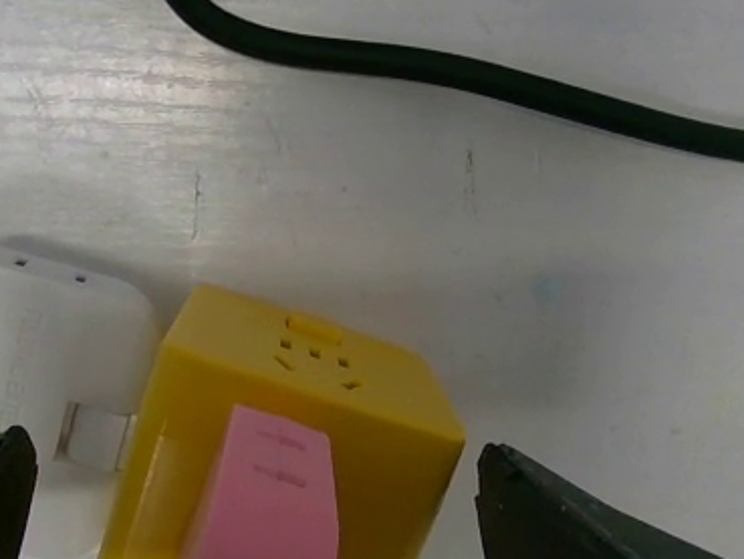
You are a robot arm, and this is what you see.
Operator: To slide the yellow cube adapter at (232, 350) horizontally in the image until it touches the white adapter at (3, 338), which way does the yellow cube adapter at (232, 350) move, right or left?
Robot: Left
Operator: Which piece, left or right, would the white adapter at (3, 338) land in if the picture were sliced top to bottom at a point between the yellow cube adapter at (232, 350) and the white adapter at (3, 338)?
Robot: Left
